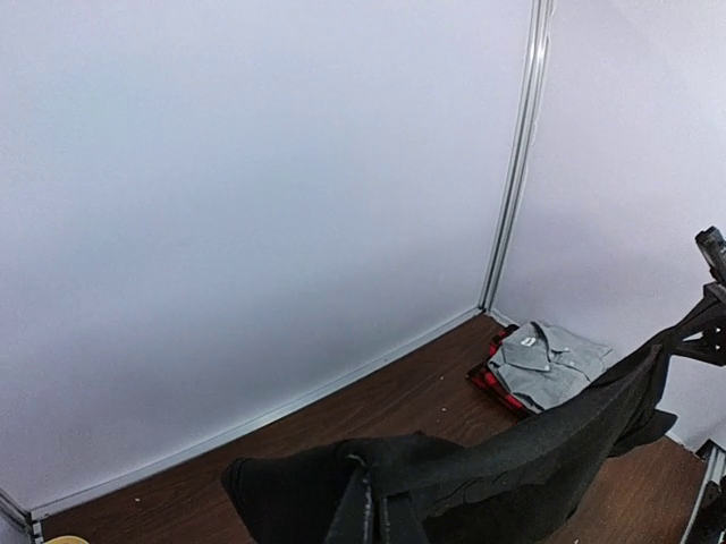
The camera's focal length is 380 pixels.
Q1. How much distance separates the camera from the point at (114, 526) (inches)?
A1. Its depth is about 16.8 in.

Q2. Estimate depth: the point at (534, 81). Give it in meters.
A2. Depth: 0.715 m.

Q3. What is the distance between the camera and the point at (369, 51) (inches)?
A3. Somewhere near 19.1 in.

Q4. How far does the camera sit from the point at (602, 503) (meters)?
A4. Estimated at 0.515 m.

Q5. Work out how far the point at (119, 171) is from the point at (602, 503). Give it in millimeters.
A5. About 883 mm.

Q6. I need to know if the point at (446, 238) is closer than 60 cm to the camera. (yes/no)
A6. No

